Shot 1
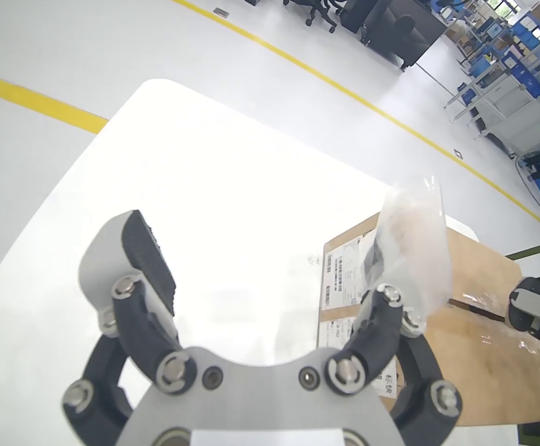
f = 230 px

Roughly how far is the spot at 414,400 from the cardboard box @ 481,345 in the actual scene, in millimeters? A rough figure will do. 292 millimeters
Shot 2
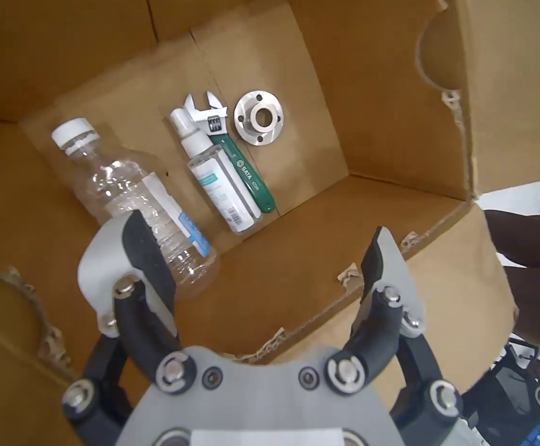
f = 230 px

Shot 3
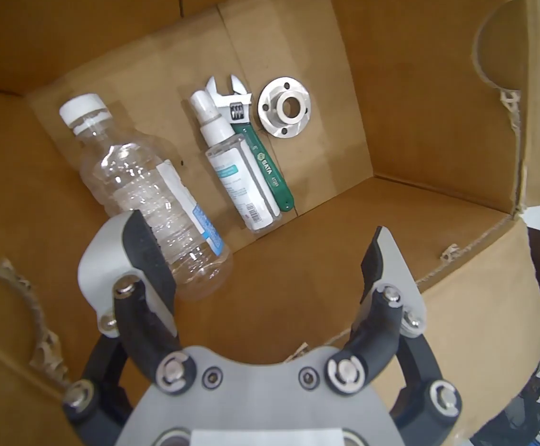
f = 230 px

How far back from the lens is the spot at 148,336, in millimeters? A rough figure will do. 67 millimeters
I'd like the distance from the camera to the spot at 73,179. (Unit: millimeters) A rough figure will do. 184 millimeters
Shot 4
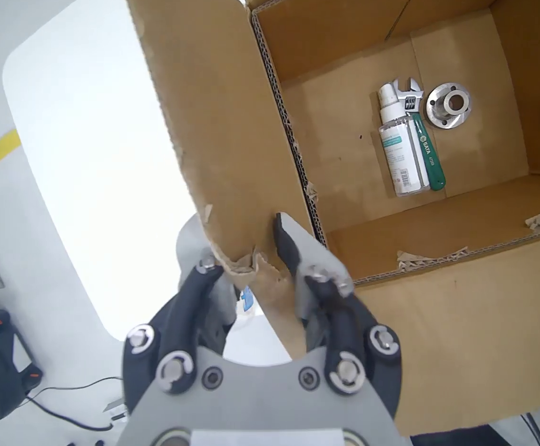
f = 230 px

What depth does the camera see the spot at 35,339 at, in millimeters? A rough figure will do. 1279 millimeters
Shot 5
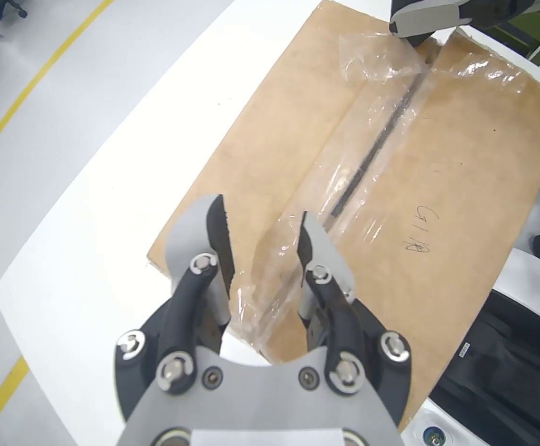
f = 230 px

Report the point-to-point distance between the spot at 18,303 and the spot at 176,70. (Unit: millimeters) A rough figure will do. 578 millimeters
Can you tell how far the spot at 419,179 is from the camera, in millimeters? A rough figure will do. 175 millimeters
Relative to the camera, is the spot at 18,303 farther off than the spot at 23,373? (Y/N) N
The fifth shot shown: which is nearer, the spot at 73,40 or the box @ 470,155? The box @ 470,155
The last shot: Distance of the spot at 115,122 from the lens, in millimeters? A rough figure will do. 1247 millimeters
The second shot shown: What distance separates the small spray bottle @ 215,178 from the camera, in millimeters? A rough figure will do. 220 millimeters
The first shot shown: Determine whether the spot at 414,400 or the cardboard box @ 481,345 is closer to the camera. The spot at 414,400
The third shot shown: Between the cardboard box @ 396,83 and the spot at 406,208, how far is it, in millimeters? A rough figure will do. 116 millimeters
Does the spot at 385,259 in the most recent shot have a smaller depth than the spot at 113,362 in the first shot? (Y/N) N
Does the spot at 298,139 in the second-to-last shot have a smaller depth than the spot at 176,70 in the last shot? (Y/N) Y
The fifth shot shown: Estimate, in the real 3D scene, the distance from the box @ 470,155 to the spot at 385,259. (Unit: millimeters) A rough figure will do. 106 millimeters
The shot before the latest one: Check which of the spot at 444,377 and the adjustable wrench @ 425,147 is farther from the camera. The adjustable wrench @ 425,147
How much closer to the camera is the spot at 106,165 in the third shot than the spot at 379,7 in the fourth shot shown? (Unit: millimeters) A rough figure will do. 41 millimeters
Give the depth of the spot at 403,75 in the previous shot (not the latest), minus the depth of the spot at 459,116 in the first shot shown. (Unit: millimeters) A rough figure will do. -2844 millimeters
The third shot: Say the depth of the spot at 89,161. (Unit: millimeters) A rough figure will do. 155 millimeters
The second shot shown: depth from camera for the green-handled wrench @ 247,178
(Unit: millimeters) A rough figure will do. 250 millimeters
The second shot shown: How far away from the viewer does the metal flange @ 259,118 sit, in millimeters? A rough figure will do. 246 millimeters
